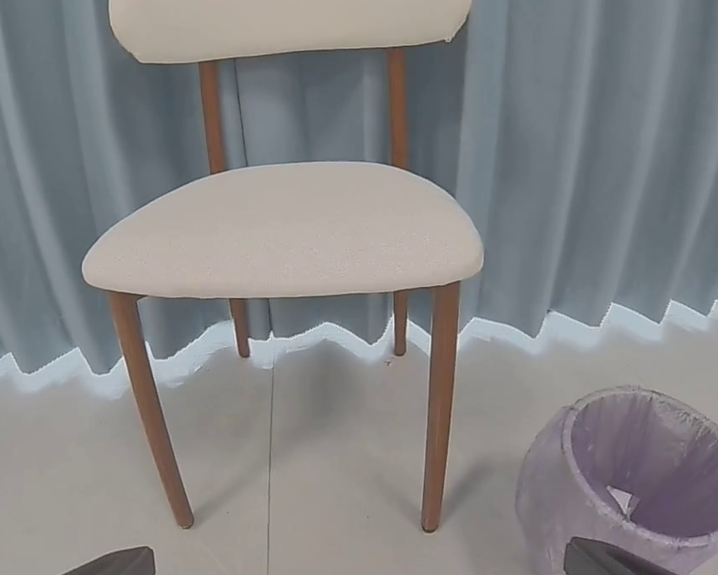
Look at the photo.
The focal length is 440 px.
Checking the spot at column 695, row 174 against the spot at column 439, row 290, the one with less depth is the spot at column 439, row 290.
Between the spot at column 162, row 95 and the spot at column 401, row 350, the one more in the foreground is the spot at column 162, row 95.
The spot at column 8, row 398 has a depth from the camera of 79.2cm.
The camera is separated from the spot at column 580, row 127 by 71.2cm.
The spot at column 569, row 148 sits 73.9cm from the camera.
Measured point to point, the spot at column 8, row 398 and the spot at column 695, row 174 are 159.2cm apart.
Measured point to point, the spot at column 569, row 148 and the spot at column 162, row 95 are 71.0cm apart.
